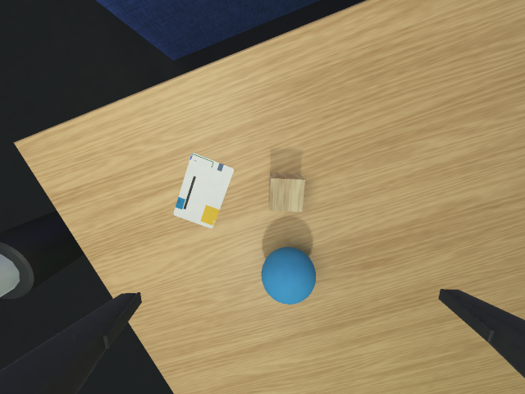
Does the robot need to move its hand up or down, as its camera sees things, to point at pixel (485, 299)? In the wrist camera image, pointing straight at pixel (485, 299) requires the gripper to move down.
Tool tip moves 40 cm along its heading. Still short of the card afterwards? No
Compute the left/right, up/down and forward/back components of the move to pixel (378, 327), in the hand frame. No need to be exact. Using the gripper's own axes, the move from the fingertips to pixel (378, 327) is 17 cm to the right, 22 cm down and 21 cm forward.
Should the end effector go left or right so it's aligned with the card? In this image, the card sits on the gripper's left.
